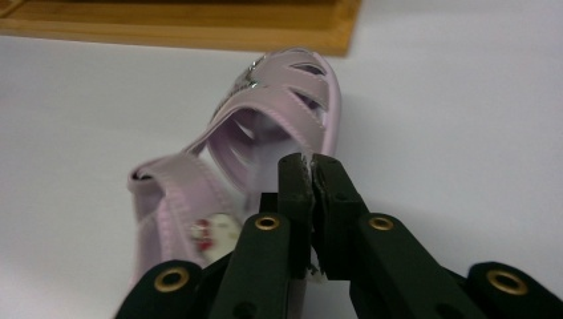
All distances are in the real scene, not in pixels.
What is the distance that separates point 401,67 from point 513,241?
13.1 cm

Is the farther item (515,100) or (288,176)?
(515,100)

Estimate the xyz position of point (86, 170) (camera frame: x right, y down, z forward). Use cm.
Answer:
(-13.9, 0.8, 20.6)

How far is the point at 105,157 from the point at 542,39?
0.322 metres

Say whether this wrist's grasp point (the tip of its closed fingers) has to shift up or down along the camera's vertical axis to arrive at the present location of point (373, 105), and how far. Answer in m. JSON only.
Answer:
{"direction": "up", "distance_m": 0.043}

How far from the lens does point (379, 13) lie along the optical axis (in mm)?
249

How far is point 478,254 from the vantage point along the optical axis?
13.4 centimetres

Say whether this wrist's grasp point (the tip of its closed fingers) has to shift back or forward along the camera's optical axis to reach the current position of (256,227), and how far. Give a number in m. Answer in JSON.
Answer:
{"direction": "back", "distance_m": 0.042}

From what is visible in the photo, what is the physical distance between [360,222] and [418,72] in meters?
0.171

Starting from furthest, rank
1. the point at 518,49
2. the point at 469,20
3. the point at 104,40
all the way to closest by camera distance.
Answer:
the point at 104,40 > the point at 469,20 > the point at 518,49

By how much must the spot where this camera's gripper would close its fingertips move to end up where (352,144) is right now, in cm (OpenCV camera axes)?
(3.6, -1.6, 6.8)

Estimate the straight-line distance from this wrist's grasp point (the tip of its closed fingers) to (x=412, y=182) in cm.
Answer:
8.0

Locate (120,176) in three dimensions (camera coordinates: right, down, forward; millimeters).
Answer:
(-111, 12, 198)

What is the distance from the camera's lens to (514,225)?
0.139 metres

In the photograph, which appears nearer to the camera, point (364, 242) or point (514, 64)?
point (364, 242)

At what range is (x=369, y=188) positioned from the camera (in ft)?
0.532

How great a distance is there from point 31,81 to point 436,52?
0.370 metres

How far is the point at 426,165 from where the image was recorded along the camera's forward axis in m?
0.164

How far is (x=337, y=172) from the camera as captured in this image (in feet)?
0.300

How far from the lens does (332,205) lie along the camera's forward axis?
0.248ft

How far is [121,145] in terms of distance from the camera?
8.40 inches

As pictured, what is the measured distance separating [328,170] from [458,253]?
0.302 feet

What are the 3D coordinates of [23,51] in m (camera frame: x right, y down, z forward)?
(-0.290, -0.121, 0.323)

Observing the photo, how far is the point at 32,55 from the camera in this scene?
31.4 cm

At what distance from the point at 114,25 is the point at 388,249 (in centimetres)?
34.9

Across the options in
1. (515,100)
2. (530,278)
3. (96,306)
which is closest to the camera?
(530,278)

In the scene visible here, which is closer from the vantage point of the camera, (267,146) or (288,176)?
(288,176)
